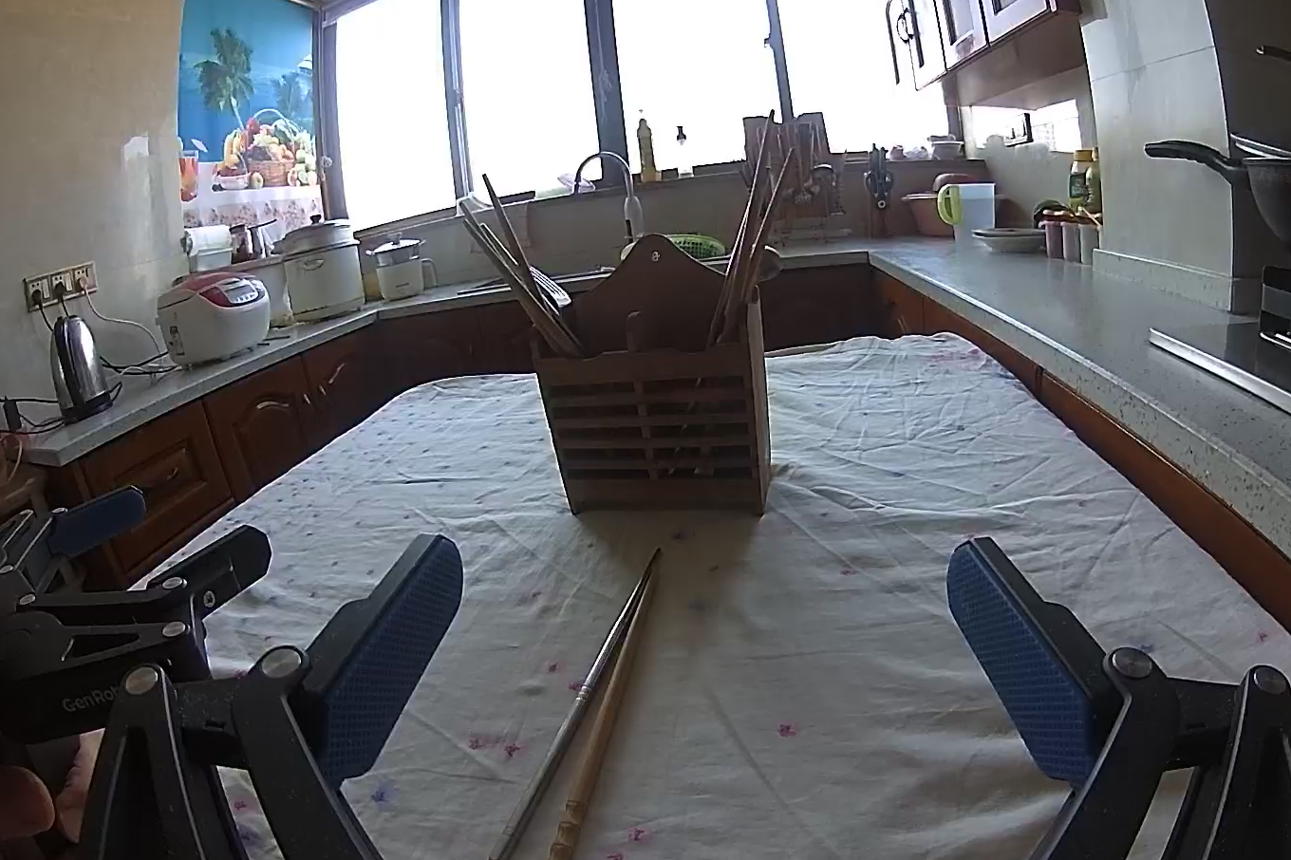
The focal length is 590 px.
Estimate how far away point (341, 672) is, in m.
0.061
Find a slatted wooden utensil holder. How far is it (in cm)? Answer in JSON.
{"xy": [659, 427], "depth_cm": 38.3}
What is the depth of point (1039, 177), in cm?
140.5
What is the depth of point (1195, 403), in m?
0.298
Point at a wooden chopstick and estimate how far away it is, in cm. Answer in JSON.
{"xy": [570, 821], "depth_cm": 16.3}
